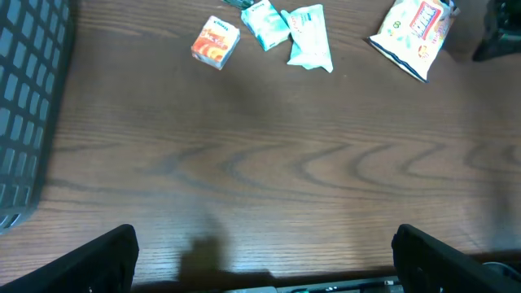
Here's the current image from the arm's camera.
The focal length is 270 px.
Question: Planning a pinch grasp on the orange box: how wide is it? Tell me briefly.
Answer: From the image, the width of the orange box is estimated at 0.056 m.

